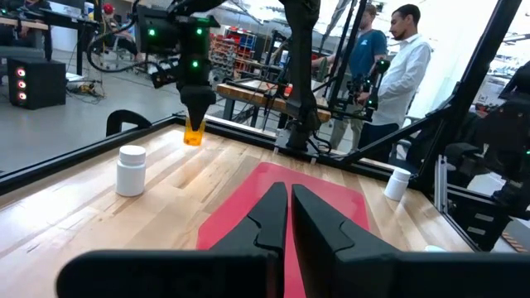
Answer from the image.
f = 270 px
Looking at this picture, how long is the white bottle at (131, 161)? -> 76 mm
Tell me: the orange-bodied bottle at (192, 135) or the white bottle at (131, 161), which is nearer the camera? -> the white bottle
